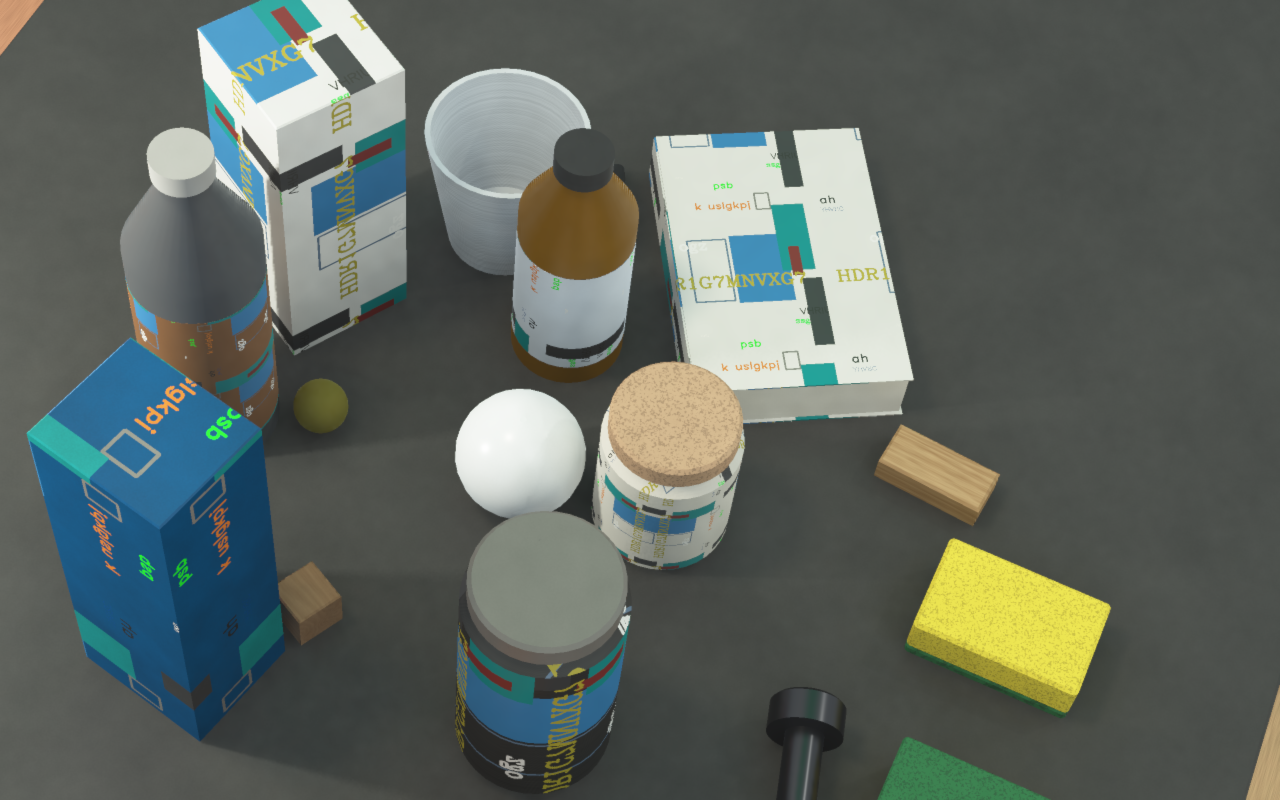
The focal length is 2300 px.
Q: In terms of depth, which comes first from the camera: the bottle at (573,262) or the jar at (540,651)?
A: the jar
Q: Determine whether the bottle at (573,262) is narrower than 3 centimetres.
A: no
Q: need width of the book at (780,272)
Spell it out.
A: twelve centimetres
